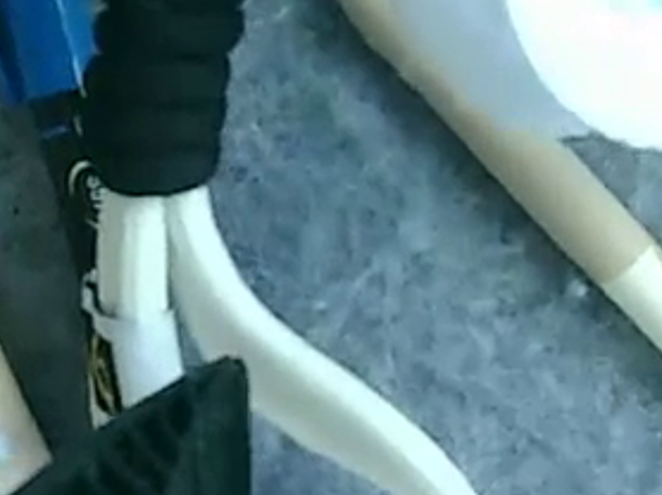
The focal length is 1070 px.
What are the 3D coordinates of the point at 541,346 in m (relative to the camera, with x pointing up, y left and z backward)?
(-0.015, -0.032, -0.165)

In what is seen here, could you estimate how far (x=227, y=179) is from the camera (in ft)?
0.53

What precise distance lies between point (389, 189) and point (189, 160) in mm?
42

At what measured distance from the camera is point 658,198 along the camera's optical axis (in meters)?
0.17

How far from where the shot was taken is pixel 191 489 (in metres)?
0.12

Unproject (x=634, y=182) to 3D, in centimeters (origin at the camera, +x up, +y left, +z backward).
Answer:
(1.0, -4.7, -16.6)

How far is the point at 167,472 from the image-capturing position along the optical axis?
0.11 metres

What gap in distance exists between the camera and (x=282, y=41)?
0.16 m

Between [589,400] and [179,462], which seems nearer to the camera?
[179,462]

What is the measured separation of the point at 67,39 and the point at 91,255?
0.03 metres

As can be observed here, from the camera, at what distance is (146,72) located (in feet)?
0.41

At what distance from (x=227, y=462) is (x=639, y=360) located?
0.07 m

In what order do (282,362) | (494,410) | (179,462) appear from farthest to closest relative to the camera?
(494,410) → (282,362) → (179,462)

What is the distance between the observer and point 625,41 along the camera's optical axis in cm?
10.1

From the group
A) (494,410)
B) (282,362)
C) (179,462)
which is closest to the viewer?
(179,462)

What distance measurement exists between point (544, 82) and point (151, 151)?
51mm

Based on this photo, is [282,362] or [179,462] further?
[282,362]

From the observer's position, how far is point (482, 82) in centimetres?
10.7

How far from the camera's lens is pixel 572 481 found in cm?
16.6

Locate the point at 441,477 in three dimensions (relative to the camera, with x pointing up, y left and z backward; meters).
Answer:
(-0.032, -0.015, -0.151)

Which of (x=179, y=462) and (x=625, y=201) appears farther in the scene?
(x=625, y=201)

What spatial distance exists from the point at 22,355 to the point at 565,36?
98mm

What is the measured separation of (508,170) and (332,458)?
0.05m
